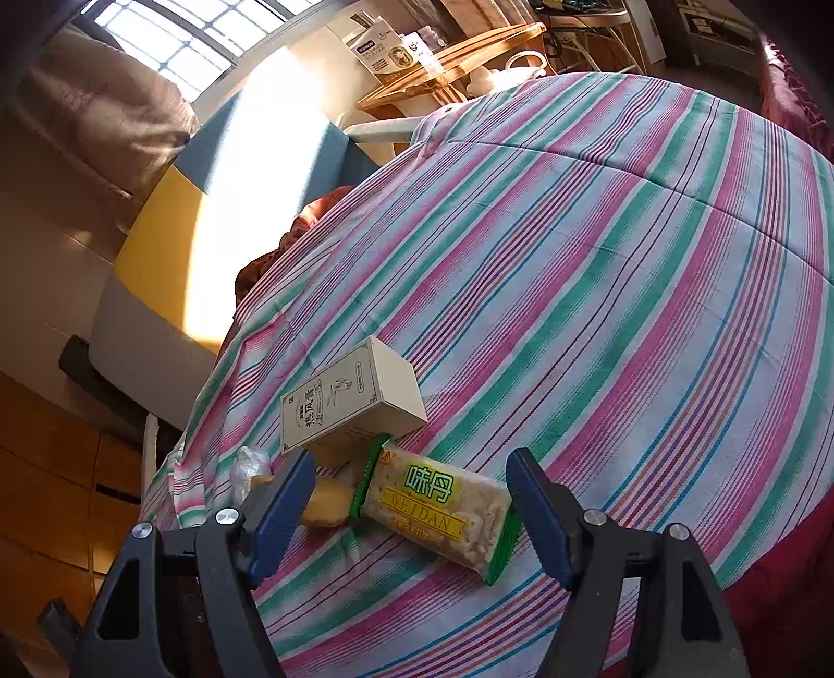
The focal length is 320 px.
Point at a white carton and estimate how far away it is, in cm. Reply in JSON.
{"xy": [366, 394], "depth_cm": 18.8}
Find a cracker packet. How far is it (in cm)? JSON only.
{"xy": [462, 514], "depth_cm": 15.3}
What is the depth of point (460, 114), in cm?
42.4
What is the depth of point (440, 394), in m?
0.22
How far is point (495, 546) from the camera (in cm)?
13.9
